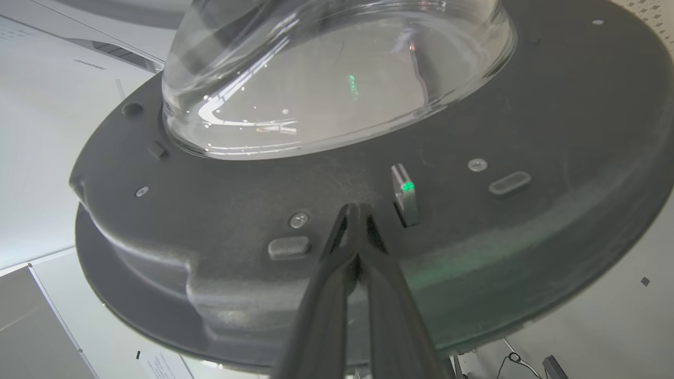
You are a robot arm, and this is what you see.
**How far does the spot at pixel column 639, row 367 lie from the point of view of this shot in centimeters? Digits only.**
40.0

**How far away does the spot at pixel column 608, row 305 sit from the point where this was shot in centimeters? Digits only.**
47.1

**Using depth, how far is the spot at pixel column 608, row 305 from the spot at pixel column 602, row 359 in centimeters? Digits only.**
10.9

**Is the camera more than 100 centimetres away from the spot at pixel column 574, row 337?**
no

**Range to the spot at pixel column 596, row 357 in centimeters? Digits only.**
48.8

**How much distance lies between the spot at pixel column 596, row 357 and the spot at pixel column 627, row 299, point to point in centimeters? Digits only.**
14.7

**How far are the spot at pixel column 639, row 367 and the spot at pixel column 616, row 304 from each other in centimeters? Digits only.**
10.3

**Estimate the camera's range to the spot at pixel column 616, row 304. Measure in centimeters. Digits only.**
45.3

